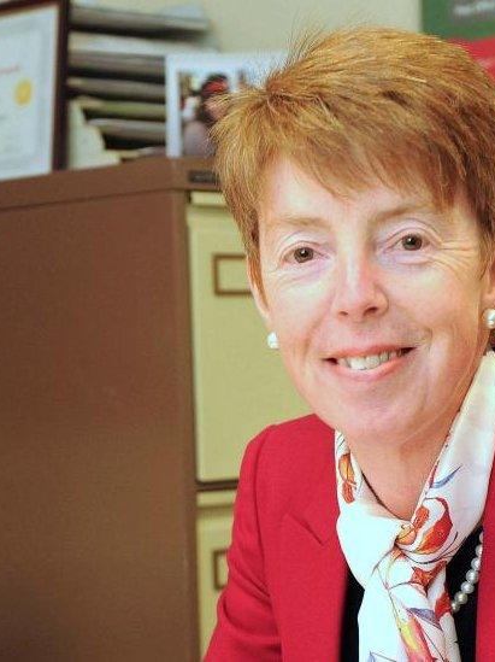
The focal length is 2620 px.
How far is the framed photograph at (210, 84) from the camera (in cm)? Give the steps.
Opposite edges: (165, 59), (285, 59)
Real size ~ 11.4 cm
Size in the image = 285 - 165 = 120 px
Distance = focal length * real size / size in the image = 2620 * 11.4 / 120 = 248.9 cm
